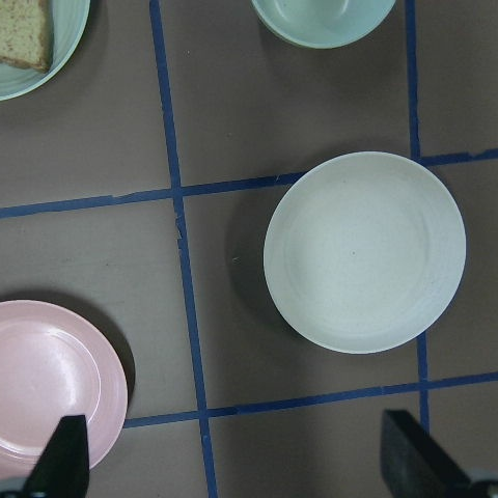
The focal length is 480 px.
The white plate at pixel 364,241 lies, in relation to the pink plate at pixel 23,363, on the right side of it in the image.
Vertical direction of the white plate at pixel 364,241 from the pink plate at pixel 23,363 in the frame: up
